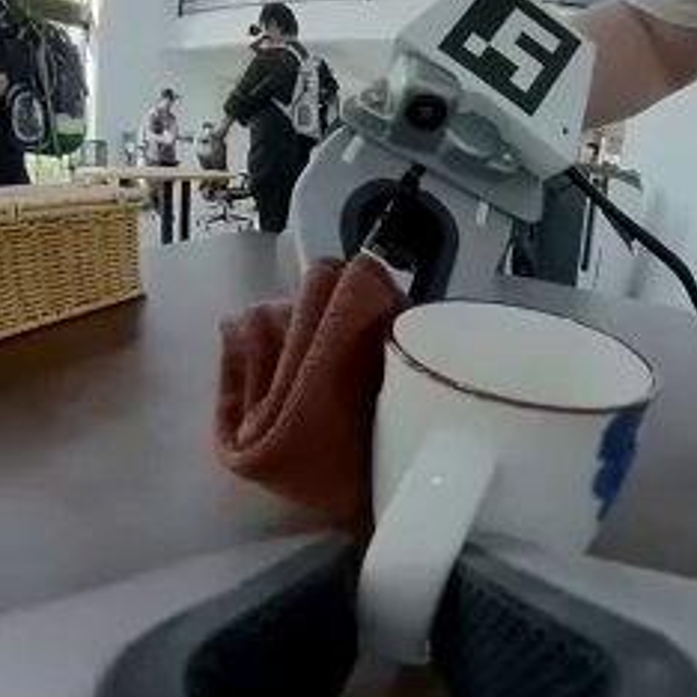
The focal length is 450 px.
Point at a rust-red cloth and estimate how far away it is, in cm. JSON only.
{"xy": [302, 367], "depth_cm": 11.6}
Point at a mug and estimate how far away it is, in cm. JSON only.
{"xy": [507, 409], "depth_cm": 10.2}
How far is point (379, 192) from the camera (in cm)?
18.1
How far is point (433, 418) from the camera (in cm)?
10.7
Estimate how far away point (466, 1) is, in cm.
16.9
